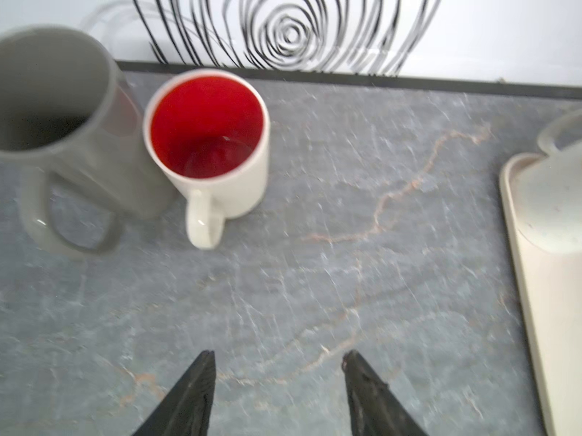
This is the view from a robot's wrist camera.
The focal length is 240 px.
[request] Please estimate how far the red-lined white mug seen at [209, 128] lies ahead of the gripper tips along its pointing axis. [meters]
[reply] 0.179 m
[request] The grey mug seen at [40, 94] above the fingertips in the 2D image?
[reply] yes
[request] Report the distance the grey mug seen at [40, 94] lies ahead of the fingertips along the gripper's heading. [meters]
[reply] 0.115 m
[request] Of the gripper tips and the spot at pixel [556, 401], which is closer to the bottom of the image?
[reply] the spot at pixel [556, 401]
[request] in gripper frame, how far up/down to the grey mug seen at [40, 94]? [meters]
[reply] up: 0.086 m
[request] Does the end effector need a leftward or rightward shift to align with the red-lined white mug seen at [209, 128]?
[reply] left
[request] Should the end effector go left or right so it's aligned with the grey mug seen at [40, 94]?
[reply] left
